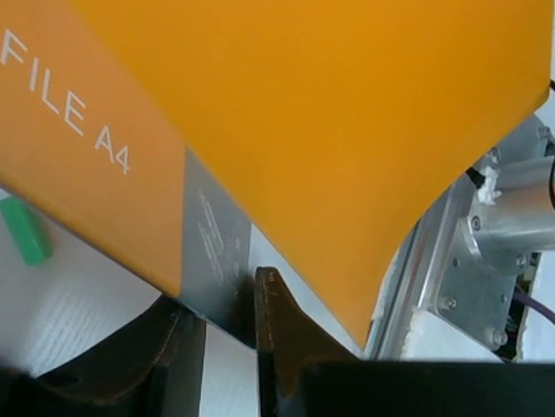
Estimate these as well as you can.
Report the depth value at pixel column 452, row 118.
0.235 meters
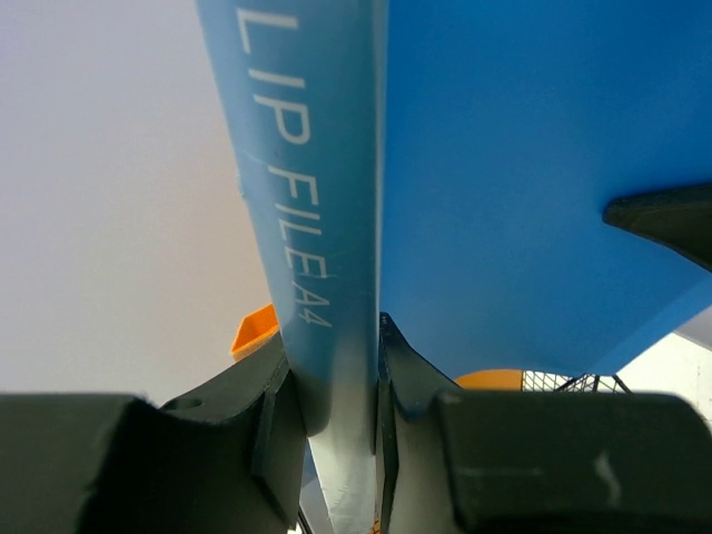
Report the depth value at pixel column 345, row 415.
0.110 meters
